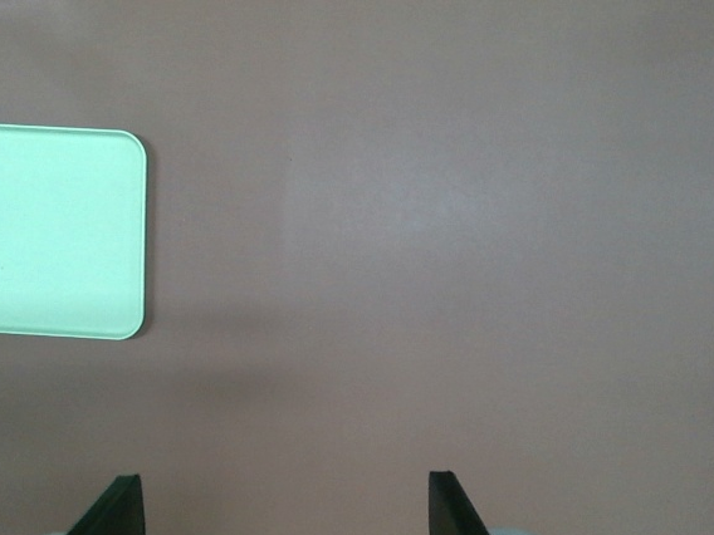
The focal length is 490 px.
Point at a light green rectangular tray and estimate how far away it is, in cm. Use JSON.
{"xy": [29, 212], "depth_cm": 62.1}
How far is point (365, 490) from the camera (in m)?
0.65
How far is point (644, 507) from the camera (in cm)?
64.9
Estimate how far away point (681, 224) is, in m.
0.61
